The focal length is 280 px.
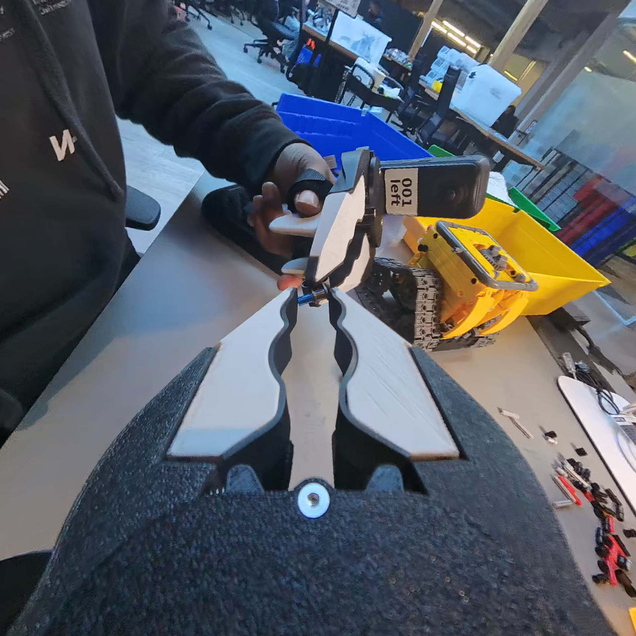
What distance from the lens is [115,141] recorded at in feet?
0.709

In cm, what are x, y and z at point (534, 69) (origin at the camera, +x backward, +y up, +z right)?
(-500.3, 441.2, 384.3)

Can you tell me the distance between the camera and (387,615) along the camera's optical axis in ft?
0.129

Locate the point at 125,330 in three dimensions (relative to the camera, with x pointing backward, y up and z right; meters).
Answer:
(-0.209, -0.009, -0.143)

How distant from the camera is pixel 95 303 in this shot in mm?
194

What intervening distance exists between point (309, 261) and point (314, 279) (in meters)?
0.012

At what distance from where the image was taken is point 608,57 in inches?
160.47

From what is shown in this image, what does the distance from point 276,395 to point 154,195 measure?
5.521 ft

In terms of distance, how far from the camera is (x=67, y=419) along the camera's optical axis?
0.532 ft

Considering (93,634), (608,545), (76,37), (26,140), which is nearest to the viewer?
(93,634)

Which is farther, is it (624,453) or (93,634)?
(624,453)

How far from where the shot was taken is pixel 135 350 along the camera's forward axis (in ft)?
0.665

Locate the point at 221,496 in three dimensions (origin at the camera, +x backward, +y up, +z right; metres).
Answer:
(-0.052, -0.033, -0.018)

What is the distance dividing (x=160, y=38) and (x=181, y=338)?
0.279 meters

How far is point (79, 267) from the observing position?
0.181 metres

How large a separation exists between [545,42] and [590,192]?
10.205 feet

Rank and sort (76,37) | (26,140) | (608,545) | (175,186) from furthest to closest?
1. (175,186)
2. (608,545)
3. (76,37)
4. (26,140)

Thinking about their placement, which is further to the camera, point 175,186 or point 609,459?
point 175,186

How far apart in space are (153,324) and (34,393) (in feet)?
0.257

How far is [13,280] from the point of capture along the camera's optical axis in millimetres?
143

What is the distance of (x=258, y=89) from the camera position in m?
3.172

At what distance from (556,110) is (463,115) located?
10.086 feet

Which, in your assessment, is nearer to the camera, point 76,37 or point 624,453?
point 76,37
